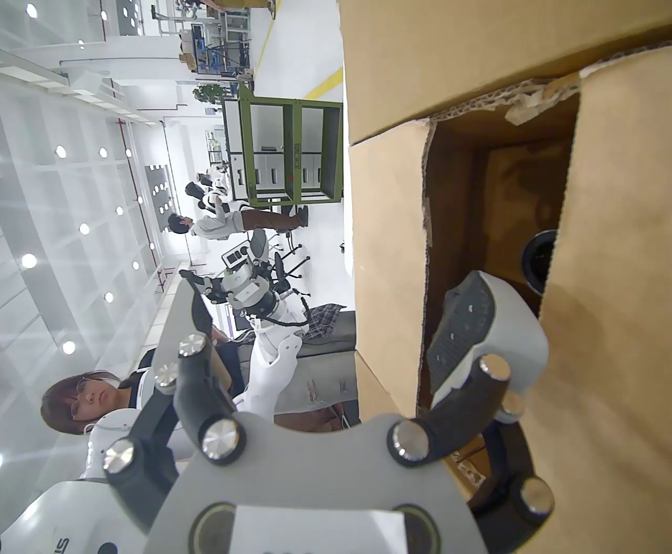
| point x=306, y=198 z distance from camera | 6 ft |
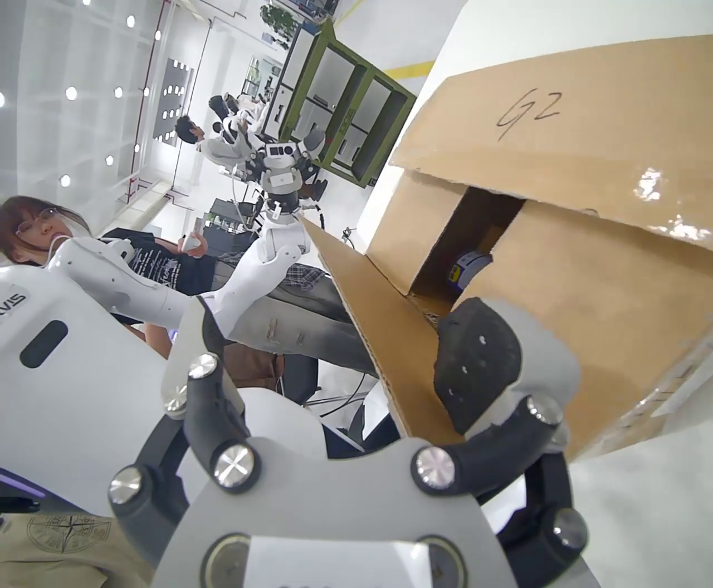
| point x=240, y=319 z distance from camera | 3 ft |
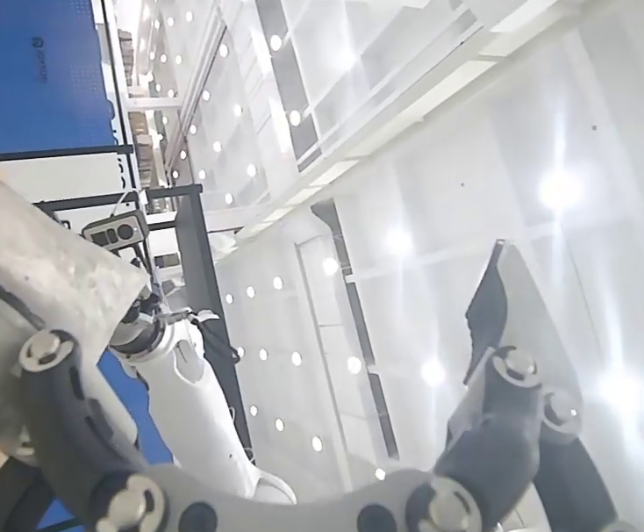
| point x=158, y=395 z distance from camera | 2 ft |
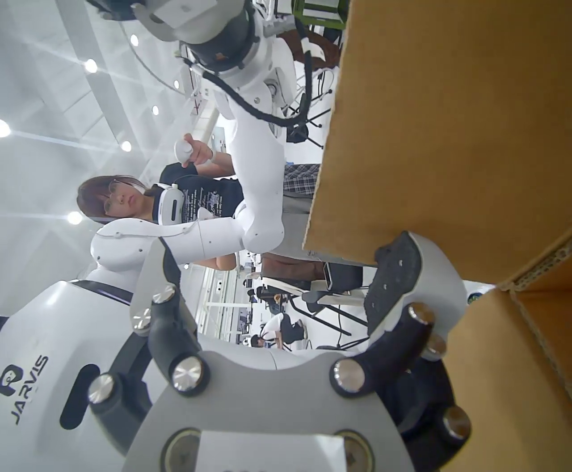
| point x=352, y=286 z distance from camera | 3 ft |
